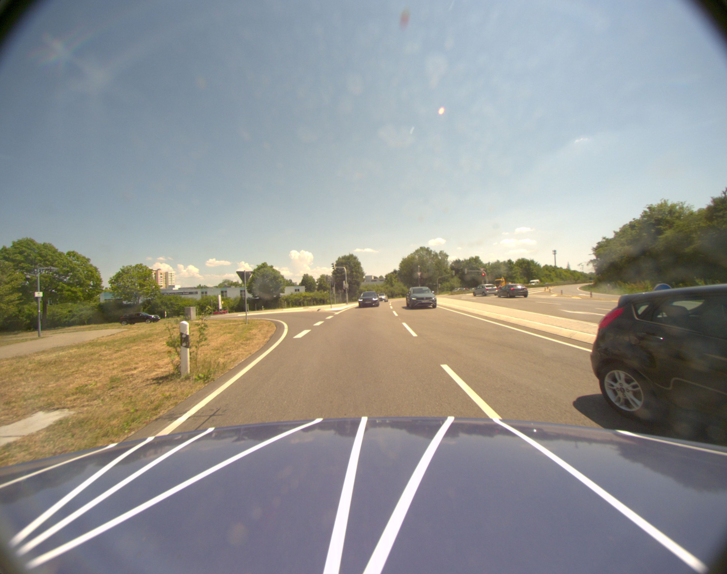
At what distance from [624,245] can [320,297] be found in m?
57.0

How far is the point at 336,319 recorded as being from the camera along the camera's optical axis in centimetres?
1430

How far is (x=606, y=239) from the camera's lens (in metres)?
43.3

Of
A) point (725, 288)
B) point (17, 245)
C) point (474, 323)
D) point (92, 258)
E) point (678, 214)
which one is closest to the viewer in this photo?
point (474, 323)

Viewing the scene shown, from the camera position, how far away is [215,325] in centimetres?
1605

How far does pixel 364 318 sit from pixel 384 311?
18.3 ft

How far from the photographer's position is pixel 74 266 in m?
39.9

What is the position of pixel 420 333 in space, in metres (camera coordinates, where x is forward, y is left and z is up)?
(8.90, -1.92, -1.53)

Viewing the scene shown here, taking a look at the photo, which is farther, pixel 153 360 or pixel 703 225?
pixel 703 225

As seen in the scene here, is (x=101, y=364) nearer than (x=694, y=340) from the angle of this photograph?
No

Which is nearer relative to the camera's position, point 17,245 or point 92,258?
point 17,245

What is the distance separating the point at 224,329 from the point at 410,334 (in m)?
9.46

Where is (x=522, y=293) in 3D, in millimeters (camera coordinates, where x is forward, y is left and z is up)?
(25640, -15800, -343)

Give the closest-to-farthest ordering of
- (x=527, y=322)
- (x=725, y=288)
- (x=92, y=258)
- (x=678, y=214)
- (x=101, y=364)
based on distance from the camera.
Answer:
(x=101, y=364) → (x=527, y=322) → (x=725, y=288) → (x=678, y=214) → (x=92, y=258)

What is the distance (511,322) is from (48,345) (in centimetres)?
1921

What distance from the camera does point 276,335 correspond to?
9.88 meters

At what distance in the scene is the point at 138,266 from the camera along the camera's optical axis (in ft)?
180

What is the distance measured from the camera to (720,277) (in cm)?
2138

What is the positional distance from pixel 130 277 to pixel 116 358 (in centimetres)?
6157

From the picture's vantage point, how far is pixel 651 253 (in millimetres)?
29745

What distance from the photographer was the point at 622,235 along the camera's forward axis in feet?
128

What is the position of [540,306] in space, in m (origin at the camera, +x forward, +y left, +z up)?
(18.54, -12.77, -1.18)

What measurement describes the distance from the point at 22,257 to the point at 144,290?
17760mm
